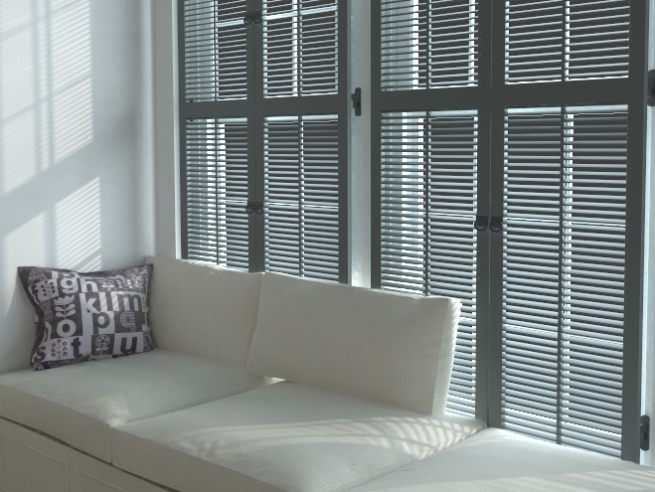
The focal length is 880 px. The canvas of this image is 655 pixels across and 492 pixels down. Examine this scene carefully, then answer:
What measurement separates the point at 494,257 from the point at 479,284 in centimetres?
9

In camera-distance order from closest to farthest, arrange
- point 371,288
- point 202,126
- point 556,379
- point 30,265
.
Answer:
point 556,379, point 371,288, point 30,265, point 202,126

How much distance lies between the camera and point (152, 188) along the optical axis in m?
3.54

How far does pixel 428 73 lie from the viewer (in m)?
2.60

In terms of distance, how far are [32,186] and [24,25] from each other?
0.58m

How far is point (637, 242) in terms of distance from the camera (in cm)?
224

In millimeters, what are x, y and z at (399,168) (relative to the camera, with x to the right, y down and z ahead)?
(220, -240, 2727)

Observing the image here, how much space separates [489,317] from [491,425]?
31 cm

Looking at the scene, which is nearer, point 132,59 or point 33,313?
point 33,313

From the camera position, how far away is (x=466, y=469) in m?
2.15

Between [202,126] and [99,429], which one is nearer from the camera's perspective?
[99,429]

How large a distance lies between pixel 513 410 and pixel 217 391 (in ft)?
3.11

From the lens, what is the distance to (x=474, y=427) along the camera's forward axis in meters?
2.55

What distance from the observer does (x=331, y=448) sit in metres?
2.26

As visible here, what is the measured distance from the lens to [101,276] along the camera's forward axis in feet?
10.9

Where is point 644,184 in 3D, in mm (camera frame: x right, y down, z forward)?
(786, -154, 2223)

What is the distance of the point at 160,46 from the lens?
3.47 metres

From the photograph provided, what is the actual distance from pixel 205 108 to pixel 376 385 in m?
1.28

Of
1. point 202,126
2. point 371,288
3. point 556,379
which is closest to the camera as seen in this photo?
point 556,379

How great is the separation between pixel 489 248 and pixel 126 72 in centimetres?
167

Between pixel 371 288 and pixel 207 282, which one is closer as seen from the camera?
pixel 371 288

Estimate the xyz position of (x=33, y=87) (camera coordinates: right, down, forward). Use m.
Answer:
(-1.06, -0.57, 3.11)

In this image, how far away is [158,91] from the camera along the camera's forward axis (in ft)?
11.5
